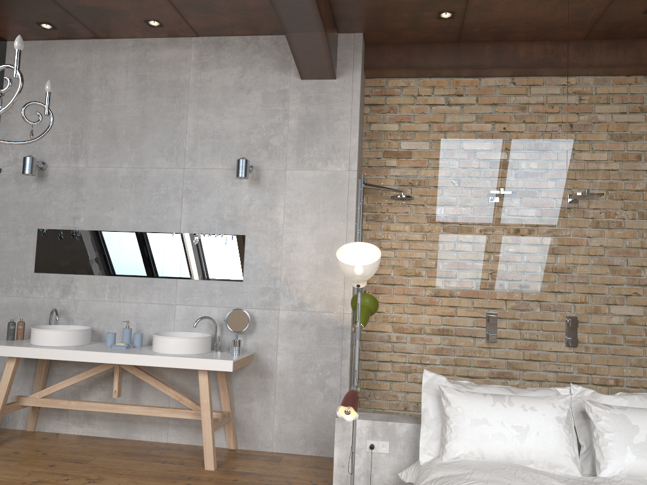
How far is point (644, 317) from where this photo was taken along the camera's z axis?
3477 mm

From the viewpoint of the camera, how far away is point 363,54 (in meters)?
3.87

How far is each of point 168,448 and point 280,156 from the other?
8.07 ft

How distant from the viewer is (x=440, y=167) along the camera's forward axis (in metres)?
3.73

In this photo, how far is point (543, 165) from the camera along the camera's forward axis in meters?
3.64

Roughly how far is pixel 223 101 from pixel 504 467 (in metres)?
3.42

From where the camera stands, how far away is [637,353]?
3.46 meters

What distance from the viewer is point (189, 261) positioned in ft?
15.0

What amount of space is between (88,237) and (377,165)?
258cm

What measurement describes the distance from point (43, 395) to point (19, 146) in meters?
2.15

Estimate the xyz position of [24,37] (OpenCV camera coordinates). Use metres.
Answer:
(-2.62, -1.80, 4.91)

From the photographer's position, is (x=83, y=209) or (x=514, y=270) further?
(x=83, y=209)

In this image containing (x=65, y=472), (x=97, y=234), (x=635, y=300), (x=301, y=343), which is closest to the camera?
(x=635, y=300)

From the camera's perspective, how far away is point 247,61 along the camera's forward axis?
15.3ft

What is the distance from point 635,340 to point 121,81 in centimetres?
438

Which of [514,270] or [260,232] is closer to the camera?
[514,270]

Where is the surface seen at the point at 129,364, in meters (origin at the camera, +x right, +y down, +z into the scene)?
(-1.39, 0.87, 4.00)

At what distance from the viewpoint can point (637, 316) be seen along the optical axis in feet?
11.4

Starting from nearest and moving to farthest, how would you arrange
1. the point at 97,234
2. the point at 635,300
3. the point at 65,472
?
the point at 635,300, the point at 65,472, the point at 97,234

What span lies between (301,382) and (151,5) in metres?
3.10

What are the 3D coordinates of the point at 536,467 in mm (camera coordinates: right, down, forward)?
(1108, 1167, 2911)

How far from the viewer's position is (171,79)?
4741mm

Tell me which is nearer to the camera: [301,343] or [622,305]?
[622,305]
